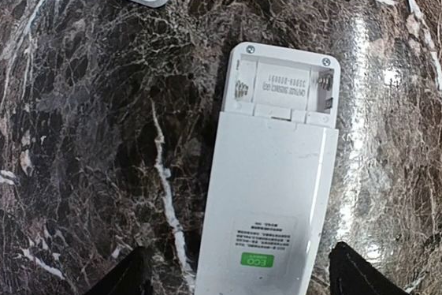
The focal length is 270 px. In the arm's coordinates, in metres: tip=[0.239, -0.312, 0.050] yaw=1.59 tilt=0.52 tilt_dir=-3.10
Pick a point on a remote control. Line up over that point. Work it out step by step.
Remote control: at (269, 194)
Going straight down, the gripper lands at: (242, 242)
Gap right in the image ~ 0.012 m
Gap up in the image ~ 0.023 m
Image right, in the arm's axes = (cos(yaw), sin(yaw)) = (cos(1.59), sin(1.59)) = (-0.019, 1.000)
Image up, in the arm's axes = (-sin(yaw), cos(yaw)) = (-1.000, -0.019)
Move = gap right * image right + gap up * image up = 0.012 * (-0.019, 1.000) + 0.023 * (-1.000, -0.019) = (-0.023, 0.012) m
Target = tip + move = (0.239, -0.312) + (-0.023, 0.012) = (0.216, -0.300) m
Length of the move = sqrt((-0.023)**2 + 0.012**2) = 0.026 m
Lined up before moving (within 0.02 m)? 0.026 >= 0.02, so no
